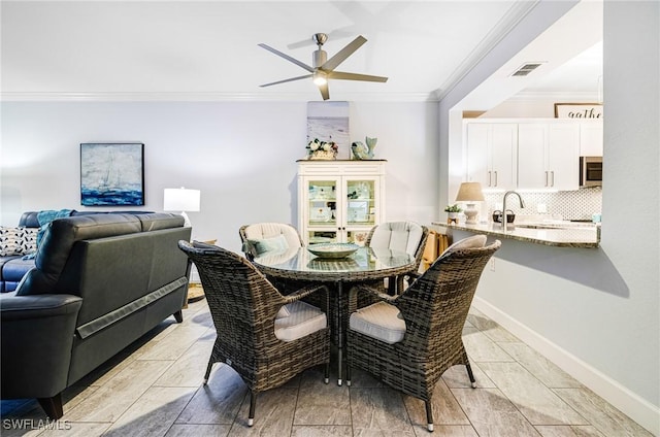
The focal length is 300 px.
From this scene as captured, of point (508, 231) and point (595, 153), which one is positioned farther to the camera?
point (595, 153)

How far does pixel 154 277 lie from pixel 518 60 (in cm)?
339

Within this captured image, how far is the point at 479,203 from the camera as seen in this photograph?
4141 millimetres

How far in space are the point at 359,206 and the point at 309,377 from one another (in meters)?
2.35

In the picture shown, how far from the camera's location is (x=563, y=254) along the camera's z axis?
1.96m

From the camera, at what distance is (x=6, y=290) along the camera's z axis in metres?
2.90

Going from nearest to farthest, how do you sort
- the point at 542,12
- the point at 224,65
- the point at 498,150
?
the point at 542,12, the point at 224,65, the point at 498,150

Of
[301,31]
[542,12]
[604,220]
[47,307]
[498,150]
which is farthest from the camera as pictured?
[498,150]

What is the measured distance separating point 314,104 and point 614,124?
10.6 feet

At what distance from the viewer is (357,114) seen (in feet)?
13.8

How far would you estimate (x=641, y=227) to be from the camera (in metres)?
1.45

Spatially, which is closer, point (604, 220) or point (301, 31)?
point (604, 220)

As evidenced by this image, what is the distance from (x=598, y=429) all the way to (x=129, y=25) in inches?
163

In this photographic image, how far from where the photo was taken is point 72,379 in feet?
5.11

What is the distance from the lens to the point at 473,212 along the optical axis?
10.7 feet

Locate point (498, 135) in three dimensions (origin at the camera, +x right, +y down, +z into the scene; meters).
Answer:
(2.16, -1.07, 3.90)

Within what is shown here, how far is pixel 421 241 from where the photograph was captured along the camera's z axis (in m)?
2.43

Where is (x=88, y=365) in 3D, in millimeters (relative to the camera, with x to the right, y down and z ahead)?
(-1321, 803, 1658)

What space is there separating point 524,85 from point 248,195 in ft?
11.4

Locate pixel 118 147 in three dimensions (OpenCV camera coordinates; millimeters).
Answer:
(-2890, -963, 4141)

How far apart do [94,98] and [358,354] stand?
4.77 m

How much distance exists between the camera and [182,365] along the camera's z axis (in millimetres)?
2043

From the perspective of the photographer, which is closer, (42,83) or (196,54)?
(196,54)
